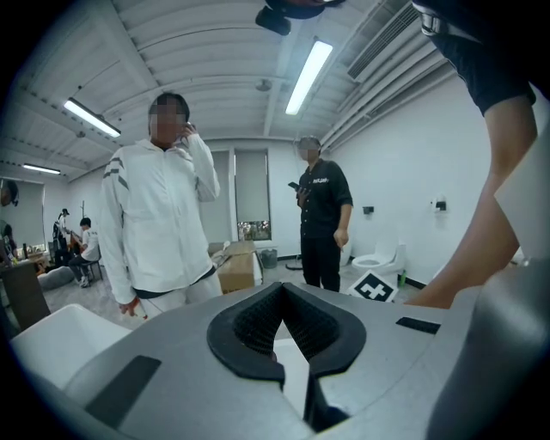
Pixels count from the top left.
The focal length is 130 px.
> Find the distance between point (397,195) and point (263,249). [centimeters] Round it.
around 262 cm
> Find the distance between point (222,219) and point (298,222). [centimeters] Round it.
around 171 cm
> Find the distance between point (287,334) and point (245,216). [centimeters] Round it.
around 235 cm
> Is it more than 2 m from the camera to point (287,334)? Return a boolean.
false
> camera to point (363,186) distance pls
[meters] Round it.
around 2.05 m
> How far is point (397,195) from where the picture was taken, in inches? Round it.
around 57 in
